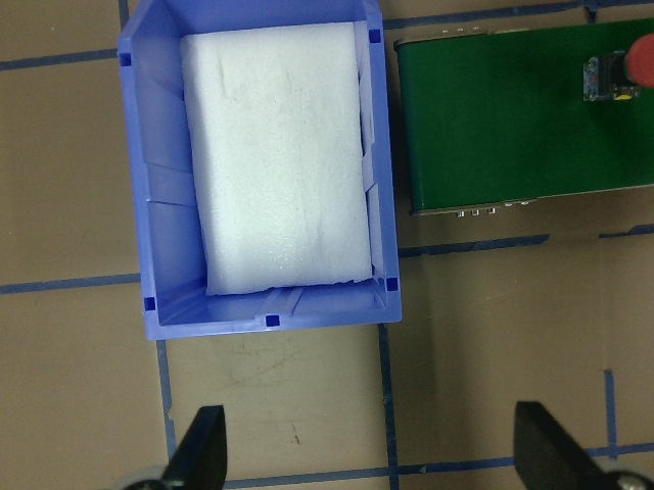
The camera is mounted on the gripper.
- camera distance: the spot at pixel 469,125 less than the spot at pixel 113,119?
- yes
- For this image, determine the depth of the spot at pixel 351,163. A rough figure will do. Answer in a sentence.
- The depth is 48 cm.
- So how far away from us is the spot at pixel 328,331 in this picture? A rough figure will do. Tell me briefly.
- Somewhere near 52 cm.
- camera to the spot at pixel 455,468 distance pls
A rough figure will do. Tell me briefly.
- Close to 54 cm.
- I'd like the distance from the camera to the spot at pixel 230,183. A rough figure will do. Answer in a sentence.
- I'd estimate 48 cm.
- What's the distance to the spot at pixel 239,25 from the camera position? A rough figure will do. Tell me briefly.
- Looks like 48 cm.
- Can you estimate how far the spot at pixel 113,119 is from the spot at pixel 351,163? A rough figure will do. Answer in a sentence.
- I get 26 cm.
